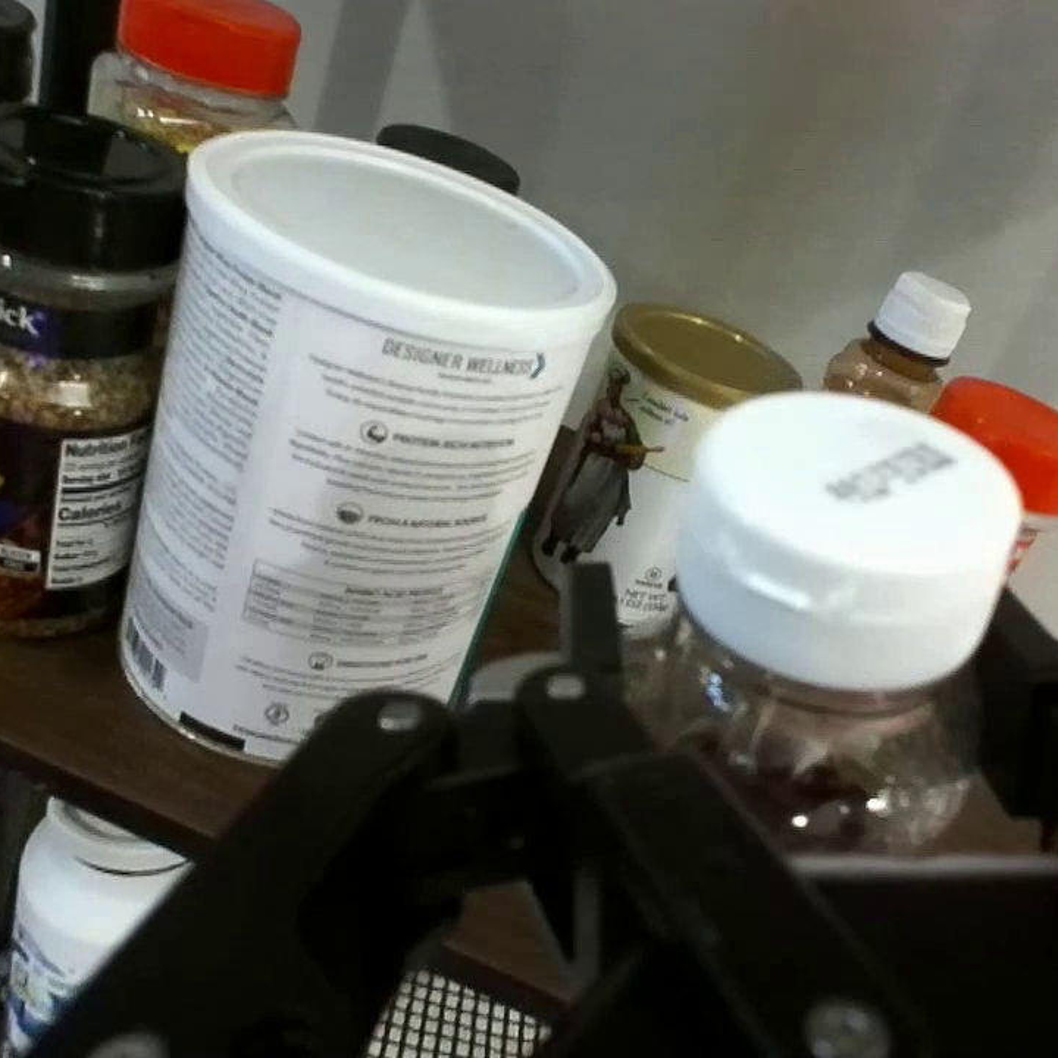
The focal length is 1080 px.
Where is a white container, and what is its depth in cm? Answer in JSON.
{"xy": [360, 440], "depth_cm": 23.6}
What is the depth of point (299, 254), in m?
0.217
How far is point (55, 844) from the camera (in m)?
0.394
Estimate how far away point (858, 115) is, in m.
0.535
